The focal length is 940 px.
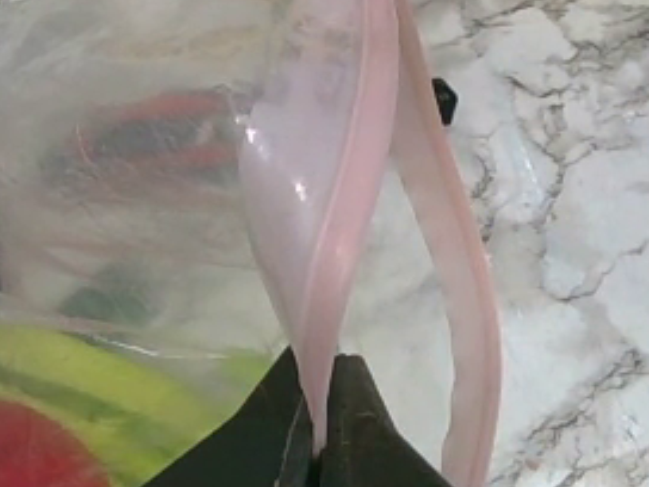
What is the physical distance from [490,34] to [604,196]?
0.09 metres

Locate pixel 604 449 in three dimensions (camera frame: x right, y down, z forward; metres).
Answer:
(0.115, 0.084, 0.376)

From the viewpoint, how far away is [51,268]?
1.020 feet

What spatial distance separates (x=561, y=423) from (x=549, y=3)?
0.613 feet

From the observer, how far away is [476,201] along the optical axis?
1.257 feet

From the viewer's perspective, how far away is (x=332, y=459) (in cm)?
9.7

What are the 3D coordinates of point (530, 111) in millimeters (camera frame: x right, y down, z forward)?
(90, -57, 403)

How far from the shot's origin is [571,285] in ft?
1.28

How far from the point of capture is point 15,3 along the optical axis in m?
0.35

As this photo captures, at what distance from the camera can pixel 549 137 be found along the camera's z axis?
403 mm

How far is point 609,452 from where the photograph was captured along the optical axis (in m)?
0.38

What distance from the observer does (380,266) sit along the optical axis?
36.6cm

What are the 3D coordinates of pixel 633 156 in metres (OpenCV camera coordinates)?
(0.139, -0.039, 0.413)

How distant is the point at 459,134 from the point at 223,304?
0.13 m

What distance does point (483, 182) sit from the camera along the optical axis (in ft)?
1.27

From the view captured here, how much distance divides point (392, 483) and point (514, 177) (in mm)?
317
